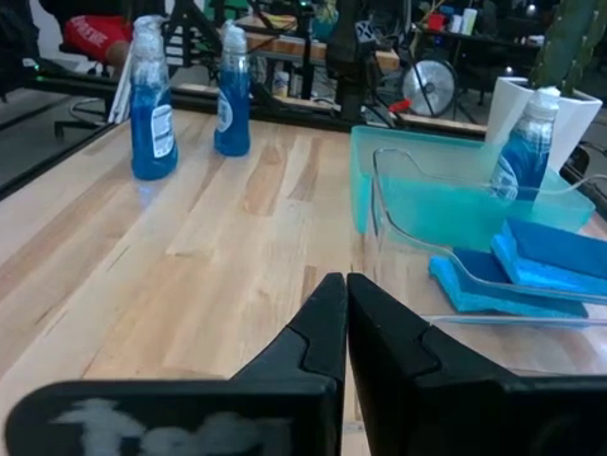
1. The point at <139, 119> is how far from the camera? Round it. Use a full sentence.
Relative to the camera, the point at <139, 119> sits at a depth of 47 centimeters.
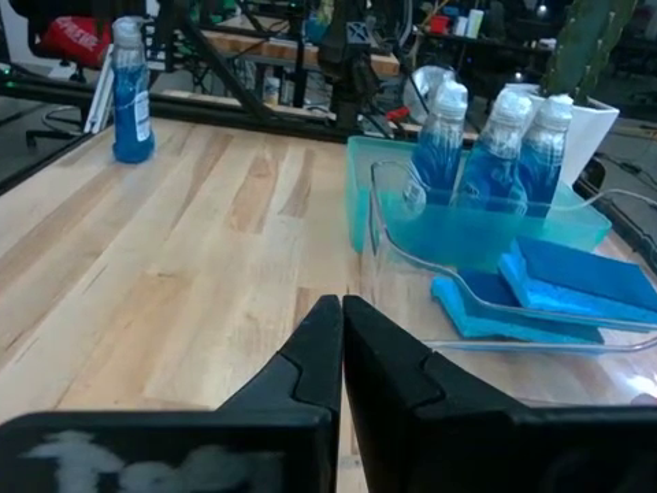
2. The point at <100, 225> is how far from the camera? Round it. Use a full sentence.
Relative to the camera, the point at <100, 225> sits at a depth of 43 centimeters.
